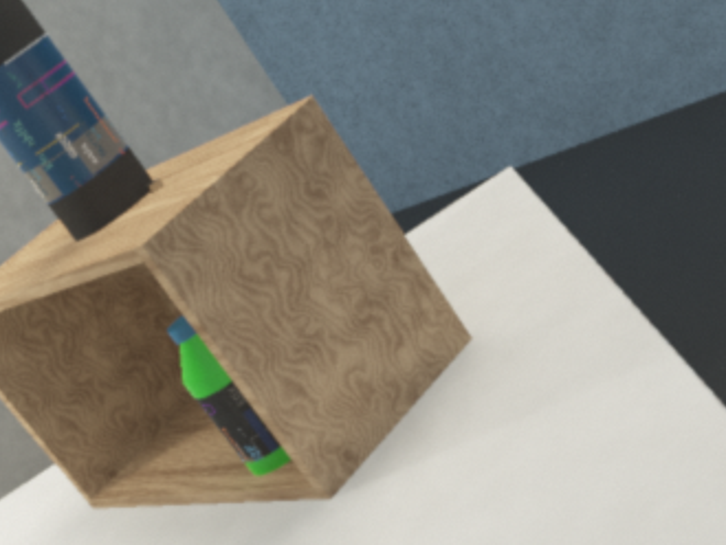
[INFO] depth of the spot at pixel <148, 304> (mm): 1446
[INFO] the bottle at <9, 71> camera distance (mm): 1131
[INFO] range the bottle at <9, 71> to the spot at pixel <45, 304> (mm): 314
[INFO] the spot at pixel <148, 304> to the spot at pixel <260, 260> straight line (mm): 428
[INFO] the spot at pixel <170, 376> vs the spot at pixel <260, 260> nearer camera: spot at pixel <260, 260>
[INFO] distance between the spot at pixel <18, 141> and the spot at pixel <269, 499> (mm): 368
[INFO] nearer to lens (the spot at pixel <45, 304> / the spot at pixel <269, 499>): spot at pixel <269, 499>
[INFO] the spot at pixel <18, 141> depth estimate (mm): 1151
